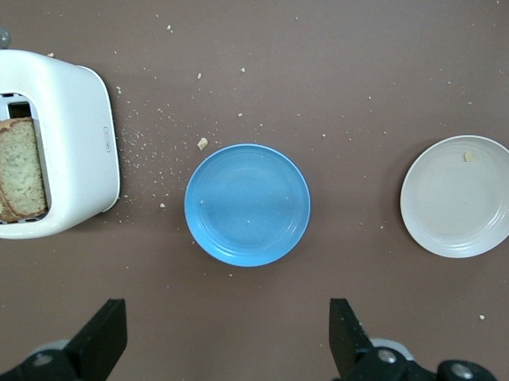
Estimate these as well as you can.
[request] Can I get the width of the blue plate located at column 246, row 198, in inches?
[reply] 7.7 in.
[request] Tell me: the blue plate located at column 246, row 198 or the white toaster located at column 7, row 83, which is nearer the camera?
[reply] The white toaster.
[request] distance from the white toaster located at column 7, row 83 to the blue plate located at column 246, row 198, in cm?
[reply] 34.8 cm.
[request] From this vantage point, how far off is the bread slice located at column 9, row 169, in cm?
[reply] 35.8 cm.
